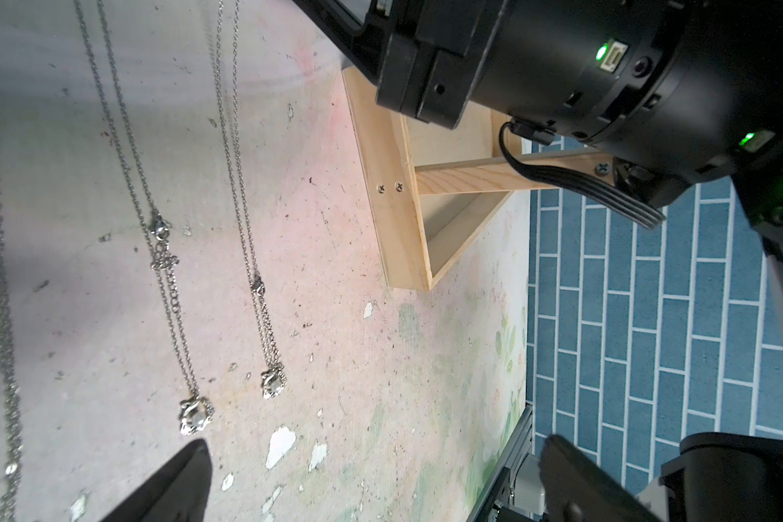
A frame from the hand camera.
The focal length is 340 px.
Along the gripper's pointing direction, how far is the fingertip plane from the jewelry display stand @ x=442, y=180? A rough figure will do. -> 6in.
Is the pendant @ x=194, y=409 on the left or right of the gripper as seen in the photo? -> Left.
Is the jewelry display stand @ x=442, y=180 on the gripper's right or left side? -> Right.
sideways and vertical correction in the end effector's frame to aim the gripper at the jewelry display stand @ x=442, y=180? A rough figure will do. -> Right: 2in and up: 1in.
